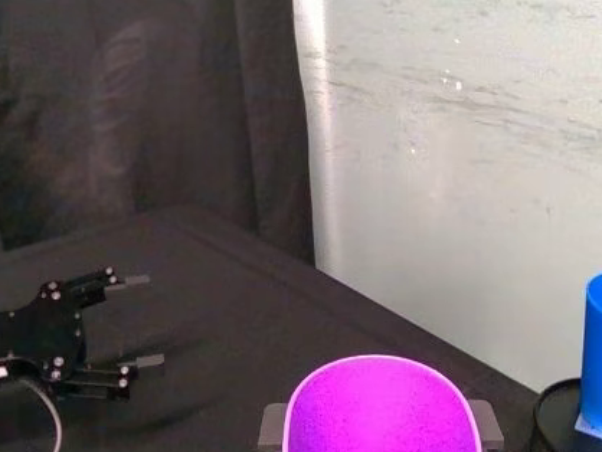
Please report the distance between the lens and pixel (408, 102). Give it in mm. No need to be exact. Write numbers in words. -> eight hundred seventy-five millimetres
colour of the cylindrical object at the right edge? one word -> Blue
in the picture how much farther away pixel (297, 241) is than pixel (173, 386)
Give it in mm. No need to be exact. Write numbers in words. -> five hundred fifty-five millimetres
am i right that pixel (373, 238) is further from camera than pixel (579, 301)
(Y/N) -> Y
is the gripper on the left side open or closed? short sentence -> It's open, with a clear gap between its two fingers.
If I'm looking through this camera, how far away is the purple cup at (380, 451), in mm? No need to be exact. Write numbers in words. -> one hundred sixty-six millimetres
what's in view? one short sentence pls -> A robot gripper on the left, a bright rounded object at the bottom, a cylindrical object on the right, a dark cloth-covered table, a dark curtain and a pale wall panel.
